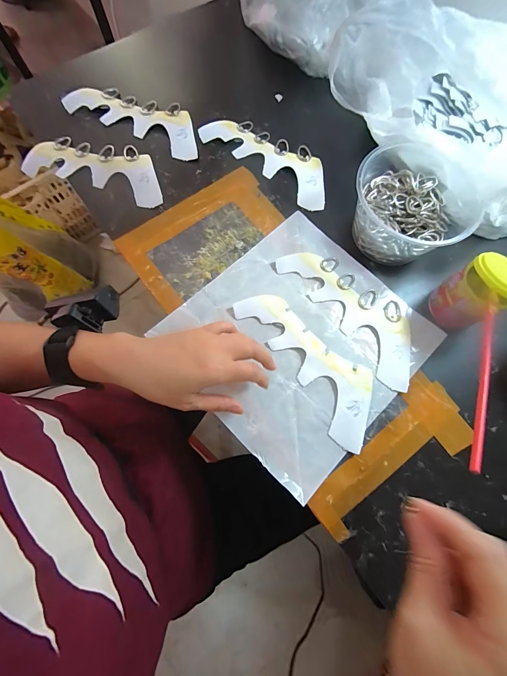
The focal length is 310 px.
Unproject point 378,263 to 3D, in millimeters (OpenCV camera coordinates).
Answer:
(171, -101, 420)

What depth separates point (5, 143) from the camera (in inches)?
48.02

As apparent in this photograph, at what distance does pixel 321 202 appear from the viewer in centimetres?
43.7

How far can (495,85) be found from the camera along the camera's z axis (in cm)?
33.9

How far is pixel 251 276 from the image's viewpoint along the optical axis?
40.4 centimetres

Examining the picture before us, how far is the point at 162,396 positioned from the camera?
278 millimetres

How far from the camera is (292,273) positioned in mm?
407

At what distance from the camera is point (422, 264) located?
0.424 metres

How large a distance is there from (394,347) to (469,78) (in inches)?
12.50

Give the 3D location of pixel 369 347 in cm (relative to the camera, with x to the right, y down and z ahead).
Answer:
(14.4, 1.2, 38.1)

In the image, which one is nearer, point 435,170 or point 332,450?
point 332,450

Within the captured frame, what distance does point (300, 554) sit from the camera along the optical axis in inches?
36.44

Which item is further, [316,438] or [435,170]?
[435,170]

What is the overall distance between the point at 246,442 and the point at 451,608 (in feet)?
0.695

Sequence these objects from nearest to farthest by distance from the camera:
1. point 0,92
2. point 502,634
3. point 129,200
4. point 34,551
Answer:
point 502,634
point 34,551
point 129,200
point 0,92

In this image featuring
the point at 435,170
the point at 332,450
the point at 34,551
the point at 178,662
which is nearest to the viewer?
the point at 34,551

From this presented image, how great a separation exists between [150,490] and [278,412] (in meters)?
0.175

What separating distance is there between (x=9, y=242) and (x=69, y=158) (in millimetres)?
359

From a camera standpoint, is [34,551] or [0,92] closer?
[34,551]

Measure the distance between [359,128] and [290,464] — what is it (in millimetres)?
498

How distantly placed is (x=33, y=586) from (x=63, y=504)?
0.055 meters

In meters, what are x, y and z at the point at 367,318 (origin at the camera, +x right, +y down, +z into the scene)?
(0.146, -0.024, 0.391)

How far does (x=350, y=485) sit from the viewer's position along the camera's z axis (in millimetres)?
335
